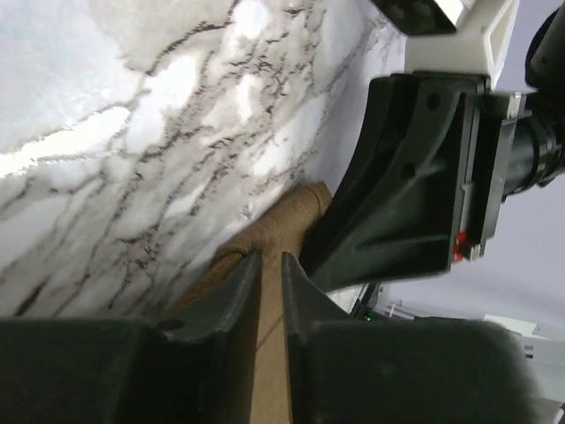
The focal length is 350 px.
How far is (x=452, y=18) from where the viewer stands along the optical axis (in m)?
0.155

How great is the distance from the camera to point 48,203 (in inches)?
2.89

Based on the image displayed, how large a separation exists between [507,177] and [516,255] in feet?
2.023

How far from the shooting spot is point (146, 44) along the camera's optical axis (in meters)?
0.084

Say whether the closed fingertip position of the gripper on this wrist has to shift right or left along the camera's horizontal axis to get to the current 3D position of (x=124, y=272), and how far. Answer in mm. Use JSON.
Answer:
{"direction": "left", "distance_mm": 39}

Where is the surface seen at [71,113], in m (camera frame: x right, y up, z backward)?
(-0.045, 0.022, -0.073)

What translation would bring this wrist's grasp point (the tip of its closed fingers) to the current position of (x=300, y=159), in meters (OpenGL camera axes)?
(0.015, 0.049, -0.033)

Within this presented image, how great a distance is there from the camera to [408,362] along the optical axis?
1.24 inches

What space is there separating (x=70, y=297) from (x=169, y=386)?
51 millimetres

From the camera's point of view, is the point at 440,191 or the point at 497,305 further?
the point at 497,305

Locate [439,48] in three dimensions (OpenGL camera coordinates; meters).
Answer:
(0.076, 0.083, -0.169)

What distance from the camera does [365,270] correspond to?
18.8 cm

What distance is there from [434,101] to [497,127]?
0.099 feet

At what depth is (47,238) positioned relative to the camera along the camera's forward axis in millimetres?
75

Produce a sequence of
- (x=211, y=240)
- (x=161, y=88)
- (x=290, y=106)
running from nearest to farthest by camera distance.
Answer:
(x=161, y=88) → (x=211, y=240) → (x=290, y=106)

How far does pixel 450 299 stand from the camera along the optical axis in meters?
0.805

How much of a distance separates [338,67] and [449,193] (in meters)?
0.092

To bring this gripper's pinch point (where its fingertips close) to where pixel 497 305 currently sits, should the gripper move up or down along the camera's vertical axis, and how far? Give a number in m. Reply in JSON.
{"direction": "down", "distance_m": 0.183}

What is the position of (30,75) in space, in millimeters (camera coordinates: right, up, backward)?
(-48, 26, -64)

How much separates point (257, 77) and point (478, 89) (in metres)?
0.100

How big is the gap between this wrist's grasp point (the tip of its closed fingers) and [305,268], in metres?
0.045

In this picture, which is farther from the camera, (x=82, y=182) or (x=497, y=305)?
(x=497, y=305)

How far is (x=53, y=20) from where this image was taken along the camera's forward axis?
0.214 ft

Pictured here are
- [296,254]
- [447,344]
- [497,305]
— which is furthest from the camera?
[497,305]

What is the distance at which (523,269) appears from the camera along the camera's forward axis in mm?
702

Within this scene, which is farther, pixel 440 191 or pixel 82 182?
pixel 440 191
